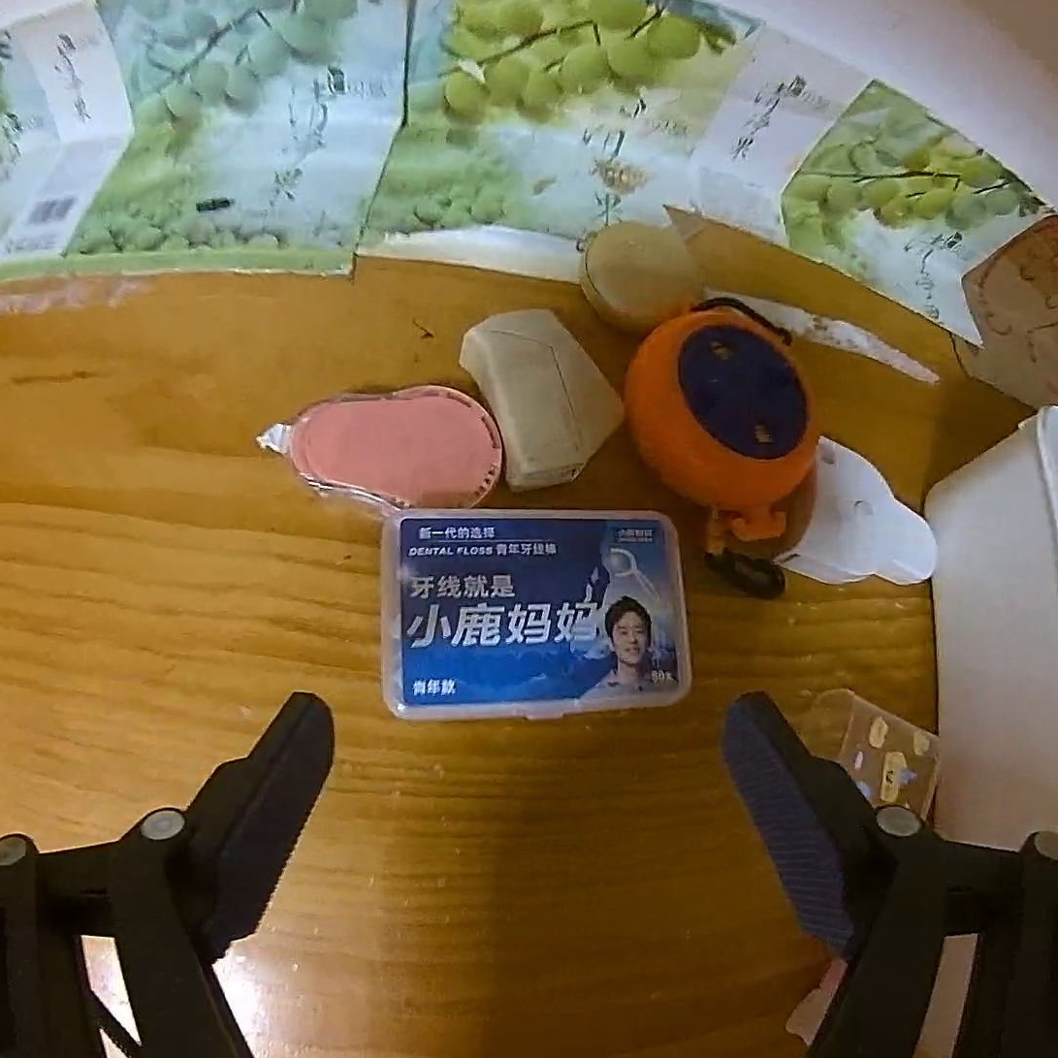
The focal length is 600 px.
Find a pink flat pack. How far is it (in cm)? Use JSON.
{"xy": [392, 448], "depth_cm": 18.9}
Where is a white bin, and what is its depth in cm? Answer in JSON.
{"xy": [1008, 632], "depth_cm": 18.0}
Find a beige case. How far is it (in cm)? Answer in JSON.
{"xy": [542, 400], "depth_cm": 19.4}
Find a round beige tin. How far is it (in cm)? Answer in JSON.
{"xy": [636, 273], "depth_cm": 22.4}
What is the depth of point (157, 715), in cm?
16.9
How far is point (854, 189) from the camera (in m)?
0.258
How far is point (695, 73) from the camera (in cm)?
20.8
